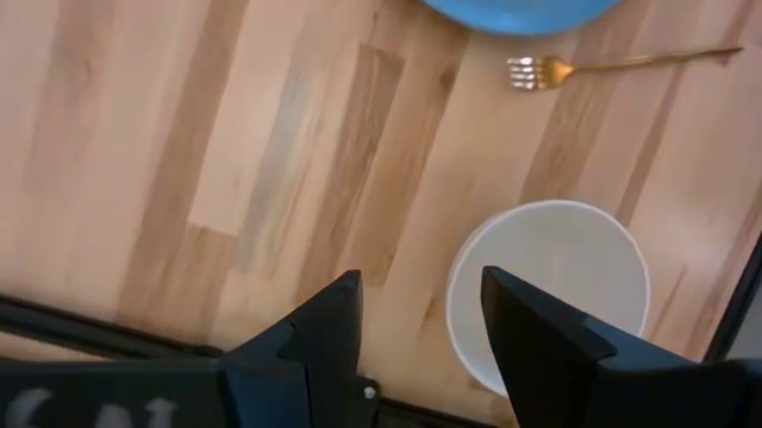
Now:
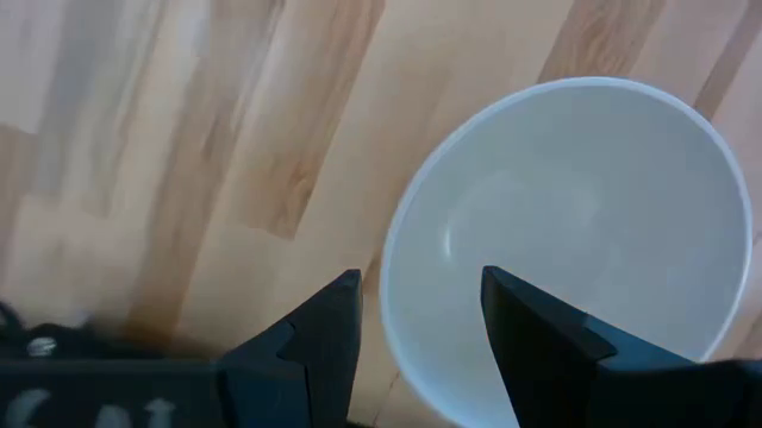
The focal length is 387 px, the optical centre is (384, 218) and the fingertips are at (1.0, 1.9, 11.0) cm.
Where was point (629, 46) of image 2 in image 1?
[580, 158]
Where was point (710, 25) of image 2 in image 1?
[625, 149]
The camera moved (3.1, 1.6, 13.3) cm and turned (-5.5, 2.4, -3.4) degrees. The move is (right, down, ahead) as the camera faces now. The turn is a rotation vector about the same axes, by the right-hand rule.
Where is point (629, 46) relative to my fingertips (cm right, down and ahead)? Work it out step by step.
In image 1: (580, 158)
Lens distortion: small
Corrected for the turn = (580, 158) rotated by (5.5, -2.4, 3.4) degrees = (568, 132)
Shift in y = 132 − 46 = 86 px
Pixels from centre = 132 − 218 = -86 px
Depth = (focal length × move down − pixels from centre × move ahead) / shift = (387 × 1.6 − (-86) × 13.3) / 86 = (619.2 − (-1143.8)) / 86 = 1763 / 86 = 20.5 cm
Right of the camera ≈ 13.1 cm
Down from the camera ≈ -9.2 cm
From the fingertips = (right, down, depth) − fingertips = (13.1, -9.2, 20.5) − (1.0, 1.9, 11.0) = (12.1, -11.1, 9.5) cm
Would the fingertips close on that exact spot? no
